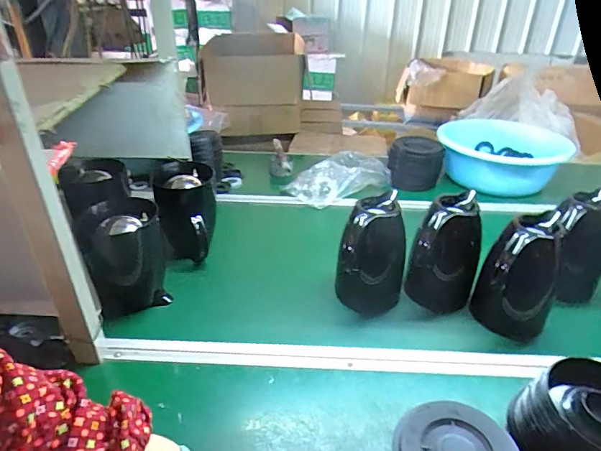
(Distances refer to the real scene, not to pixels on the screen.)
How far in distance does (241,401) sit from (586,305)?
68.9 centimetres

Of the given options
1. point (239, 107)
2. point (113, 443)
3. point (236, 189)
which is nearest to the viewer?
point (113, 443)

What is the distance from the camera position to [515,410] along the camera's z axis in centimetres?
52.0

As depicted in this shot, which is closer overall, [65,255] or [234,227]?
[65,255]

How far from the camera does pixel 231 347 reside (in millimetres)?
704

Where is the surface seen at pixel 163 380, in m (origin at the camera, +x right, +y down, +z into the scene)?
(-0.214, 0.243, 0.649)

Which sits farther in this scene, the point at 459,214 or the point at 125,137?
the point at 125,137

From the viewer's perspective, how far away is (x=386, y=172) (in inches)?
47.61

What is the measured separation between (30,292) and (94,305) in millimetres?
109

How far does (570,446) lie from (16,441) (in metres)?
0.560

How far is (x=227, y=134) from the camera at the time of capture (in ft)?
6.059

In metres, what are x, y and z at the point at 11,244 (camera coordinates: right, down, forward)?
(-0.415, 0.027, 0.596)

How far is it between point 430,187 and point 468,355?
680 millimetres

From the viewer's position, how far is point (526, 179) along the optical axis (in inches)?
47.84

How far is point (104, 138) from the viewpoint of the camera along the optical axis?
3.467ft

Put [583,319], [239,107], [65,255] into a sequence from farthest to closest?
[239,107] → [583,319] → [65,255]

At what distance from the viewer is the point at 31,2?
1215 millimetres

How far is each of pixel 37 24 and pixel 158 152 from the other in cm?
71.4

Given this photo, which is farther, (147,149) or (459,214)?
(147,149)

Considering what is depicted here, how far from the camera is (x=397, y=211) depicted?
0.726m

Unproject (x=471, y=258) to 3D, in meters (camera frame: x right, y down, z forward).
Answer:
(0.330, 0.064, 0.800)

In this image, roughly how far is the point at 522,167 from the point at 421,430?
0.993 m

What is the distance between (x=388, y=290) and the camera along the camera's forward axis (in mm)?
831
